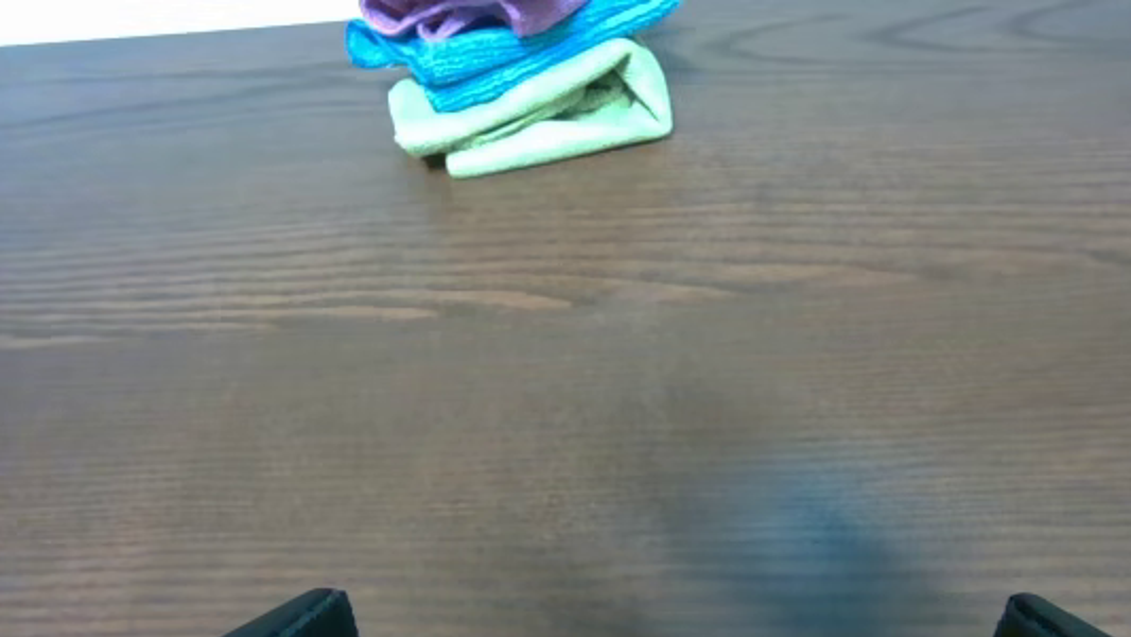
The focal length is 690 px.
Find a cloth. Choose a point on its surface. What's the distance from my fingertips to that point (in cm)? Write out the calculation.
Where the fingertips would meet: at (660, 627), depth ≈ 9.5 cm
Cloth: at (588, 107), depth ≈ 38.9 cm
Forward = object depth − fingertip depth = 38.9 − 9.5 = 29.4 cm
Right of the fingertips ≈ -4.3 cm
Down from the fingertips ≈ -19.0 cm
Distance = √(forward² + right² + down²) = √(29.4² + (-4.3)² + (-19.0)²) = 35.3 cm
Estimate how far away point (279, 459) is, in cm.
26.7
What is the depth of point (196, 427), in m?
0.28
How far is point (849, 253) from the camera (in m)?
0.33
